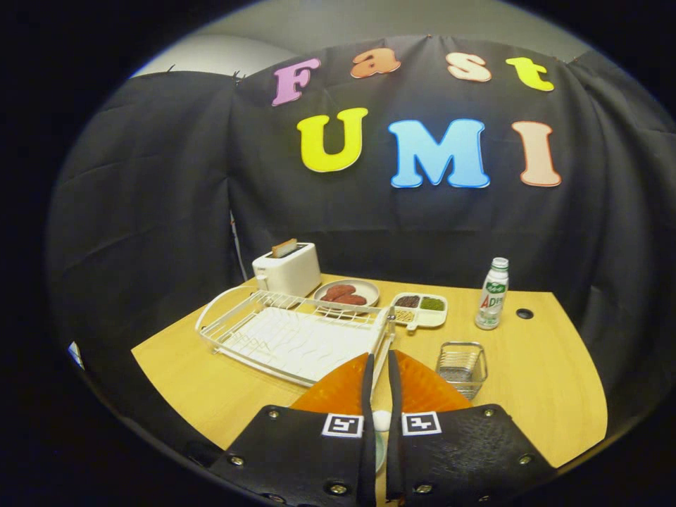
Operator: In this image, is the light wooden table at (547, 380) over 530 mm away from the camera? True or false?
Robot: False.
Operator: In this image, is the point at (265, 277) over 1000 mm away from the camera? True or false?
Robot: False.
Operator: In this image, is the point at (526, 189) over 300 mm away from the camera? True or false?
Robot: True.
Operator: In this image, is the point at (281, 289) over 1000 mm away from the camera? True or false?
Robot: False.
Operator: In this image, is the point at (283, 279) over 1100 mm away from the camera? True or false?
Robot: False.
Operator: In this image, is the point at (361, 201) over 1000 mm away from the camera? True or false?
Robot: False.
